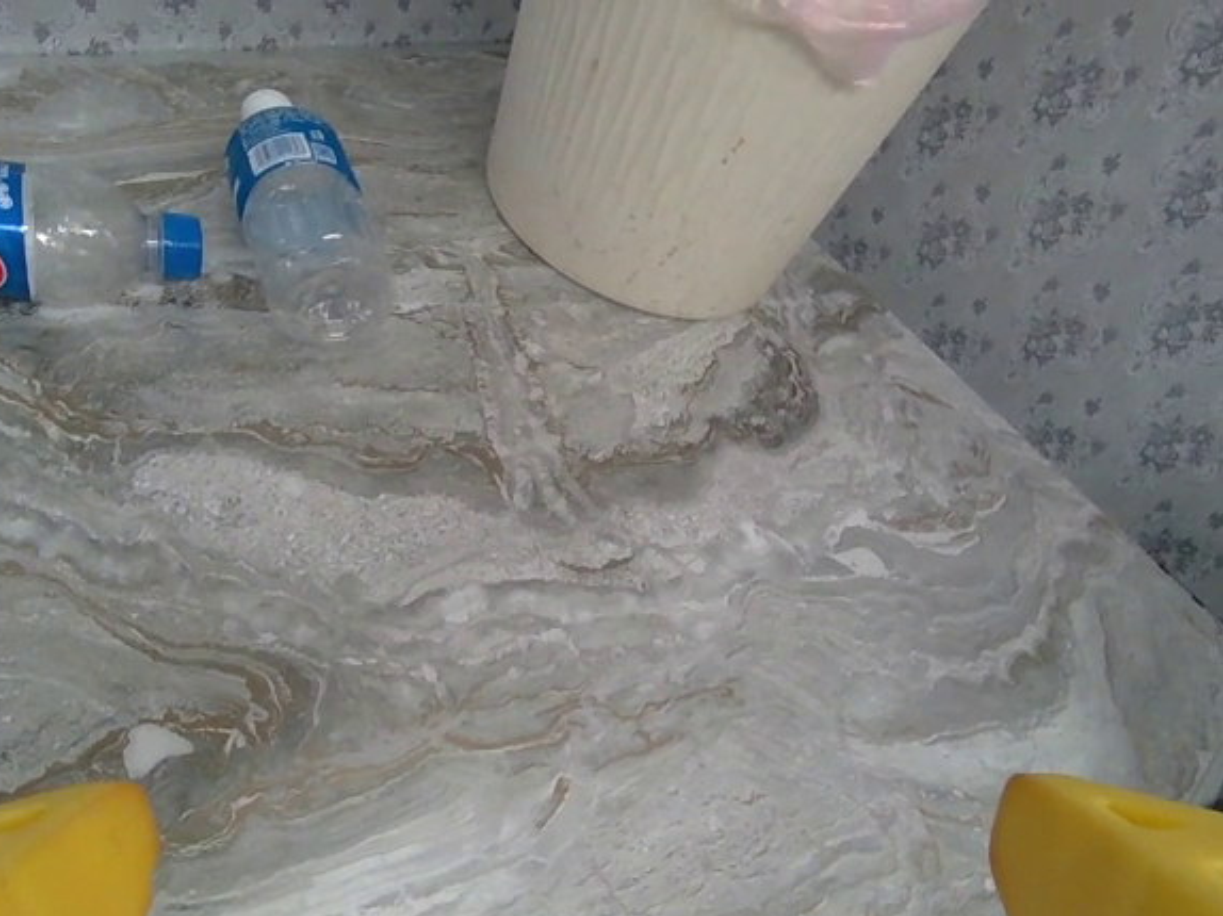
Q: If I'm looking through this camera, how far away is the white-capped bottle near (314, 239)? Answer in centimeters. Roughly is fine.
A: It's roughly 40cm from the lens.
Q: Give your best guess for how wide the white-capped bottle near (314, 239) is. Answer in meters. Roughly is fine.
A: About 0.06m.
